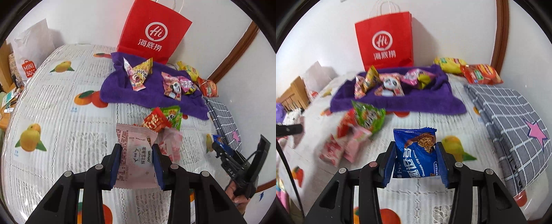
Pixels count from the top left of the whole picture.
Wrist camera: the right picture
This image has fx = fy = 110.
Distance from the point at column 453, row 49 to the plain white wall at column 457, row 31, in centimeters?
10.5
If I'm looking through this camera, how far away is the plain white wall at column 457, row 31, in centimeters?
36.1
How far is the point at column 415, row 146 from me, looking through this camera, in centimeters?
10.9
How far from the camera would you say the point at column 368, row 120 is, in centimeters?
20.1
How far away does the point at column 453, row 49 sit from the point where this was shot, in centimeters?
43.6
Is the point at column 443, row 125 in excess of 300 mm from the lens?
No.
